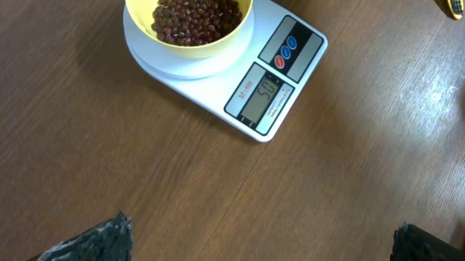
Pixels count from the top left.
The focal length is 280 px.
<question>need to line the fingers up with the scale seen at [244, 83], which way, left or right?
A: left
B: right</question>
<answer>A</answer>
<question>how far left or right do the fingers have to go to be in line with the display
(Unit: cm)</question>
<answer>0.1 centimeters right</answer>
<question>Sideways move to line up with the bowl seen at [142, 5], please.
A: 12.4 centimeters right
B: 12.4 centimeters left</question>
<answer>B</answer>
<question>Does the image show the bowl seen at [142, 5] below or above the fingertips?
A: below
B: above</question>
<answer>B</answer>
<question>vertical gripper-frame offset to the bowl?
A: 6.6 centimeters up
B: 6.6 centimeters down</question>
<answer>A</answer>
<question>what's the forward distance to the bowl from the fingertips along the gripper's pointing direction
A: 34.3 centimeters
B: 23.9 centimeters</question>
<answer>B</answer>
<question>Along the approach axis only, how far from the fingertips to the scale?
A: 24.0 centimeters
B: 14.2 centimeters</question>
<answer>A</answer>
